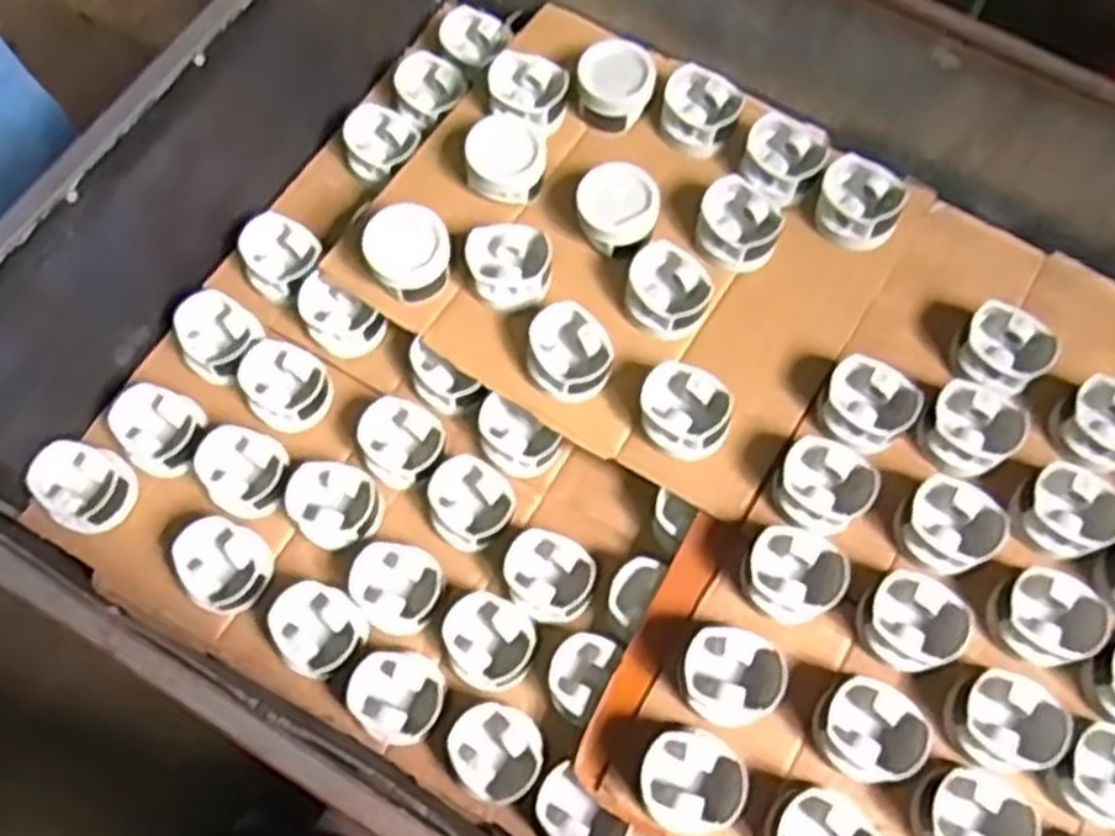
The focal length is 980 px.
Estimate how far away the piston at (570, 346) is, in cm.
87.2
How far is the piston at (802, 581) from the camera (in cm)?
79.2
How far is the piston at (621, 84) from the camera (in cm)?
97.0
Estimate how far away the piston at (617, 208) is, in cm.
91.8
